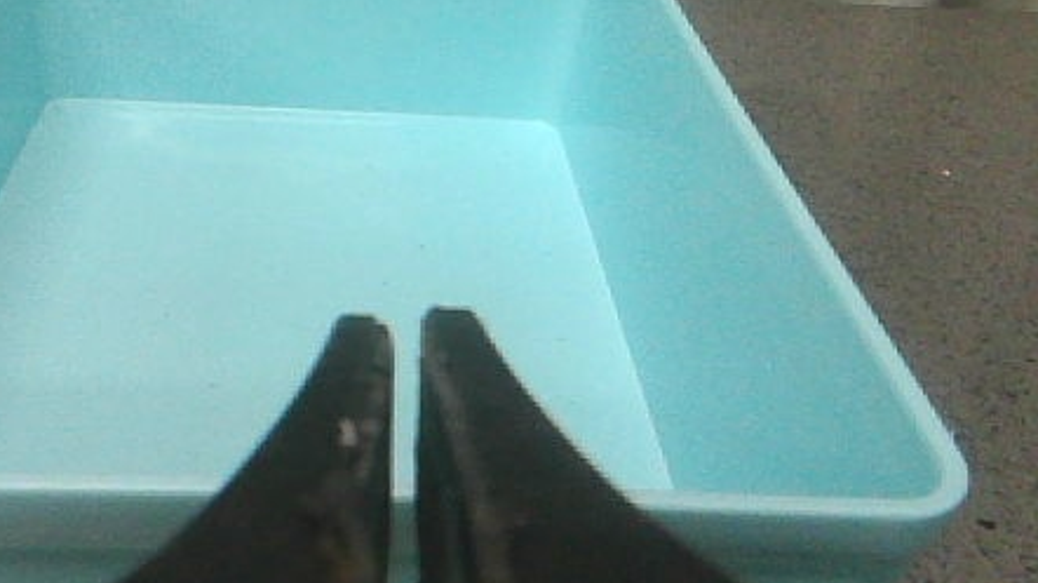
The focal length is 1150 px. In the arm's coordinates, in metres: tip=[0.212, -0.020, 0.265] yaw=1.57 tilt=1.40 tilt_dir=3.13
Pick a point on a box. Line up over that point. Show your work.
Box: pixel (696, 196)
Where the gripper would land: below the picture
Offset right in the picture ≈ 0.096 m
Offset up in the picture ≈ 0.188 m
Picture right, in the arm's axes = (cos(yaw), sin(yaw)) = (cos(1.57), sin(1.57)) = (0.001, 1.000)
Picture up, in the arm's axes = (-sin(yaw), cos(yaw)) = (-1.000, 0.001)
Move = offset right · picture right + offset up · picture up = 0.096 · (0.001, 1.000) + 0.188 · (-1.000, 0.001) = (-0.188, 0.096) m
Goal = tip + move = (0.212, -0.020) + (-0.188, 0.096) = (0.024, 0.076) m
Distance to move = √((-0.188)² + 0.096²) = 0.211 m
Lined up to begin with (within 0.02 m)? 0.211 ≥ 0.02, so no
